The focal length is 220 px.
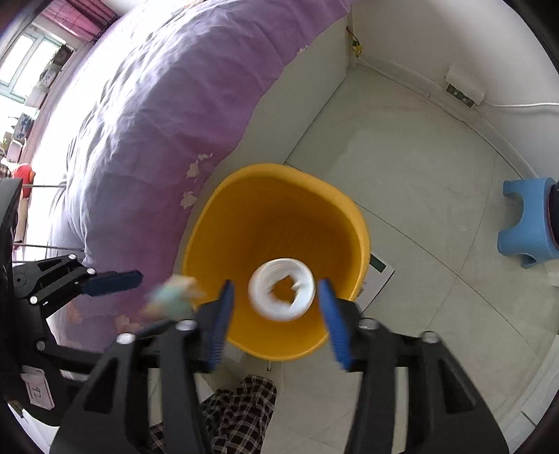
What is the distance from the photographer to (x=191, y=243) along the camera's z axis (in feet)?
0.842

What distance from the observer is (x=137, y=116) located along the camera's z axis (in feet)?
0.595

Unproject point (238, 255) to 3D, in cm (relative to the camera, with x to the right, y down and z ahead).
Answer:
(-7.6, 4.8, 38.9)

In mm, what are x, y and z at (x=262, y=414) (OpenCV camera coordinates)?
(-40, 446, 375)

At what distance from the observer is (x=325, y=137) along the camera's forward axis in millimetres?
623

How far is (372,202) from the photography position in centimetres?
56.9

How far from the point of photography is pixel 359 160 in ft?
1.938

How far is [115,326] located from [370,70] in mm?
1068

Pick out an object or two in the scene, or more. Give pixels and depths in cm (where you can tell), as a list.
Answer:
- purple quilt (157, 122): 19.5 cm
- teal band (172, 296)
- blue stool (527, 220)
- yellow bin (360, 244): 20.0 cm
- torn foil lid (280, 295)

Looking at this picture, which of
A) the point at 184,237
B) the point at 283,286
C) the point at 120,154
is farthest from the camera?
the point at 283,286

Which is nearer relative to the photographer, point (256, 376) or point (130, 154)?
point (130, 154)

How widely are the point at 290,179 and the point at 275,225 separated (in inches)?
7.79

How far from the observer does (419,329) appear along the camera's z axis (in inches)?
18.95

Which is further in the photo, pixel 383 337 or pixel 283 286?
pixel 283 286

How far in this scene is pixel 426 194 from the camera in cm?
53.0

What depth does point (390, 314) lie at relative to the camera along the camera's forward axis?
513 millimetres

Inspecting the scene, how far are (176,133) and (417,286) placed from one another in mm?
654

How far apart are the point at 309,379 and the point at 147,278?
548mm
